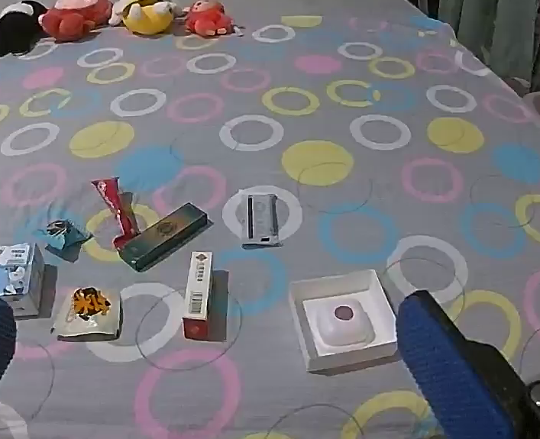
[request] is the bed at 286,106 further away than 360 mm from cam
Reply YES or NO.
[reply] YES
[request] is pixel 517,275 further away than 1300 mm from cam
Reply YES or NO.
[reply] NO
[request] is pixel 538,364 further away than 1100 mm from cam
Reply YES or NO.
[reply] NO
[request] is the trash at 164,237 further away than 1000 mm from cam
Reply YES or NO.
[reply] NO
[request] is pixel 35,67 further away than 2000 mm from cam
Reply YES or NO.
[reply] NO
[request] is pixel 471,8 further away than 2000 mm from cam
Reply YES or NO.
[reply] NO
